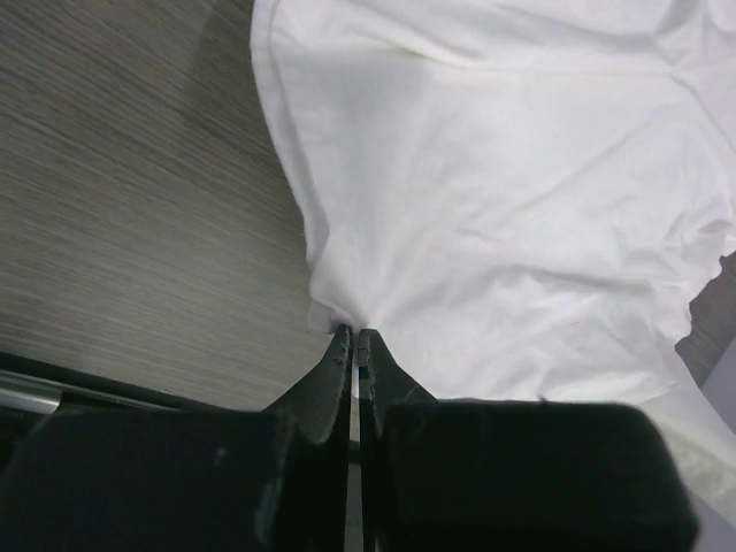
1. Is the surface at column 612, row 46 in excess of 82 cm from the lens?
no
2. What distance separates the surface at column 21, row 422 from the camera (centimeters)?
25.2 cm
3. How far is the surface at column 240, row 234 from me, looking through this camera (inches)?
11.1 in
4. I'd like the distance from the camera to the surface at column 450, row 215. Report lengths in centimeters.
33.5 cm
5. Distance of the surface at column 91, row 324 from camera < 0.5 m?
yes
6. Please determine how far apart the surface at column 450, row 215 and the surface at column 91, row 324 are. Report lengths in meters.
0.245 m
